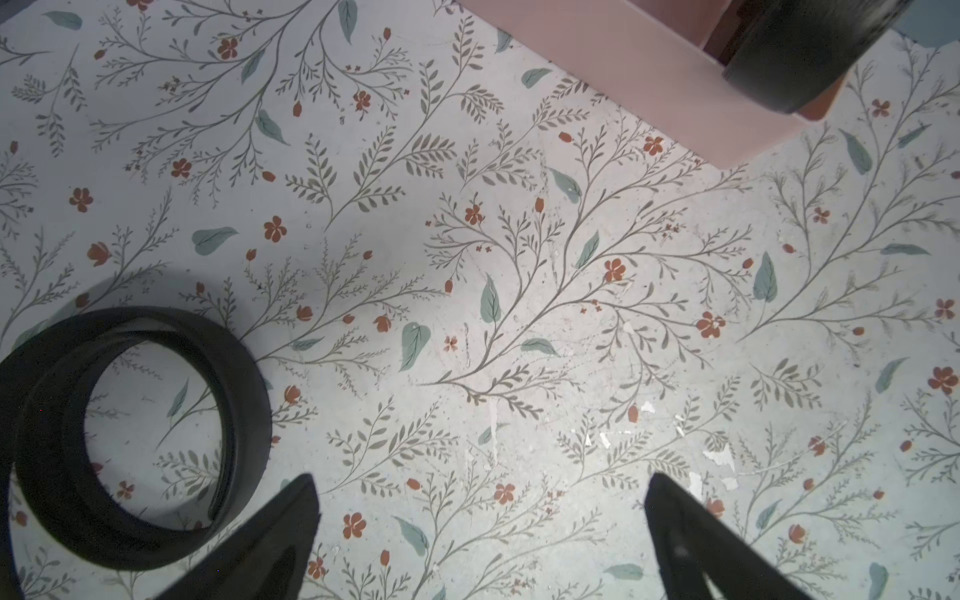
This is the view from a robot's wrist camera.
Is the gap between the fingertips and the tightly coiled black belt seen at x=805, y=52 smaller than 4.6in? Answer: no
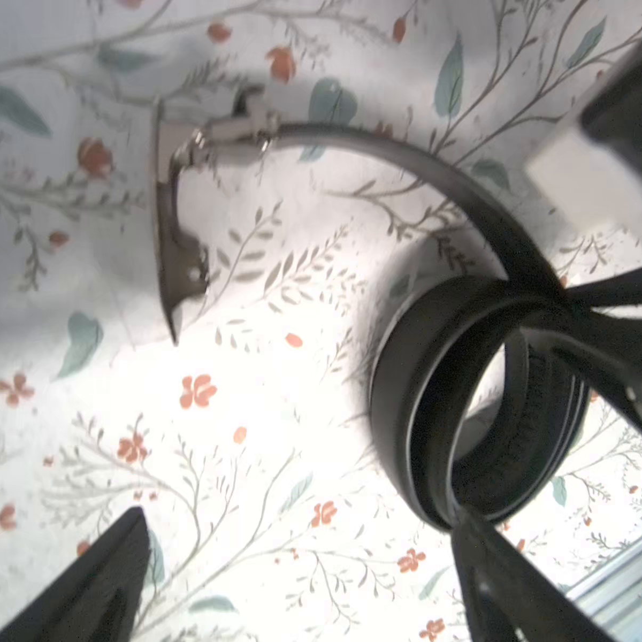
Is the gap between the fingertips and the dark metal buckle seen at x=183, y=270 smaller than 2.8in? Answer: no
